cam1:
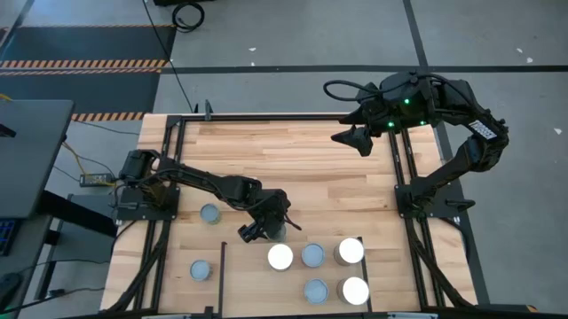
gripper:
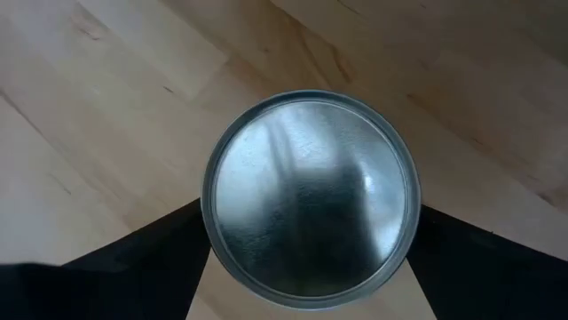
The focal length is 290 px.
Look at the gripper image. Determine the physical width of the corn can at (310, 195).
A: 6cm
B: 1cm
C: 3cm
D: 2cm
A
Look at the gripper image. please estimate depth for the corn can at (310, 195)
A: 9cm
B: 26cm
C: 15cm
A
